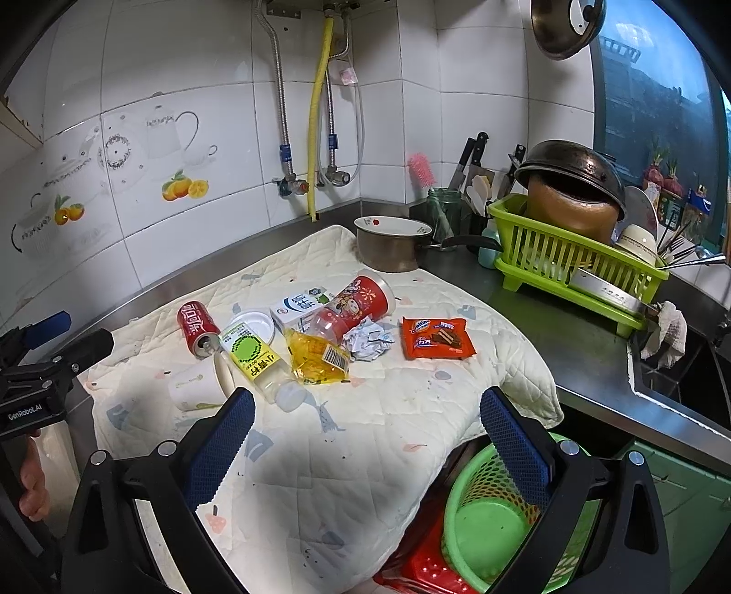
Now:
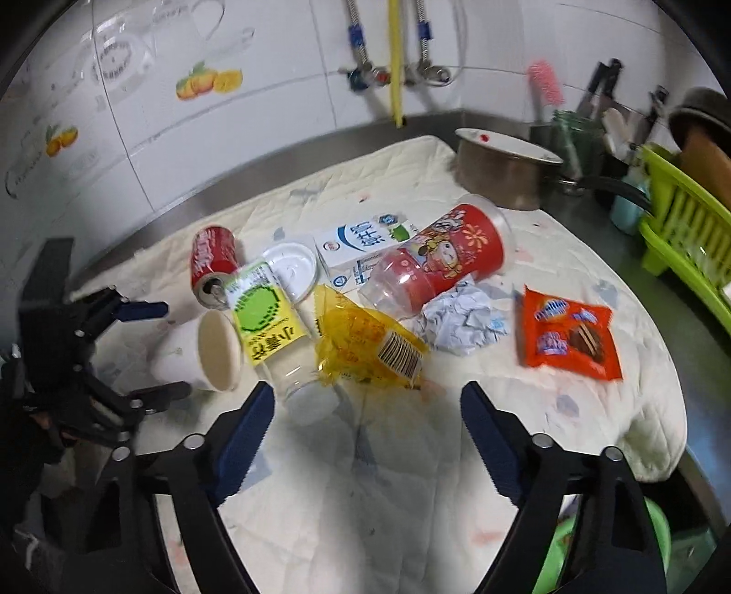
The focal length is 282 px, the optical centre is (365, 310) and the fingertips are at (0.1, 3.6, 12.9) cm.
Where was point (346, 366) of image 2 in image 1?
[308, 369]
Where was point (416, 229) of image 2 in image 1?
[333, 295]
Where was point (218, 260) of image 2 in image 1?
[206, 323]
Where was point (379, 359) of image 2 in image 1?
[325, 360]
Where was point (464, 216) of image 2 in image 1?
[360, 283]
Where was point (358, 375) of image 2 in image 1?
[313, 379]
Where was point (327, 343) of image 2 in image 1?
[296, 358]
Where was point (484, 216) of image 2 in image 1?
[372, 281]
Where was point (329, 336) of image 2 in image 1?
[296, 354]
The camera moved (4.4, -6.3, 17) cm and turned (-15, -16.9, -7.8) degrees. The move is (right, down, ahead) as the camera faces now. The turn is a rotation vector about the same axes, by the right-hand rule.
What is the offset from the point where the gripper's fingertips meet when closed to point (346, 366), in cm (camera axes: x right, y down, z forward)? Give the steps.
In image 1: (308, 369)
Lens distortion: small
Corrected for the turn = (308, 369) rotated by (15, 16.9, 7.8) degrees = (390, 291)
Shift in y = 291 - 366 = -75 px
Pixels from centre = 291 - 310 = -19 px
Depth = (focal length * move down - pixels from centre * move ahead) / shift = (282 * (-6.3) - (-19) * 17) / (-75) = (-1776.6 - (-323)) / (-75) = -1453.6 / (-75) = 19.4 cm
Right of the camera = (x - centre x) * depth / focal length = (346 - 365) * 19.4 / 282 = -1.3 cm
Down from the camera = (y - centre y) * depth / focal length = (366 - 310) * 19.4 / 282 = 3.9 cm
From the fingertips = (right, down, depth) - fingertips = (-1.3, 3.9, 19.4) - (0.1, 3.6, 12.9) = (-1.4, 0.3, 6.5) cm
Is that point where the fingertips would close? no
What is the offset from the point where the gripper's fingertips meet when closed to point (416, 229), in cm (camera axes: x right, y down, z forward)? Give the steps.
In image 1: (333, 295)
Lens distortion: too large to triangulate
Depth by eye: about 29.2 cm
Right of the camera: about 5.5 cm
Down from the camera: about -8.8 cm
From the fingertips = (right, down, depth) - fingertips = (5.5, -8.8, 29.2) - (0.1, 3.6, 12.9) = (5.4, -12.4, 16.3) cm
Is that point where the fingertips would close? no
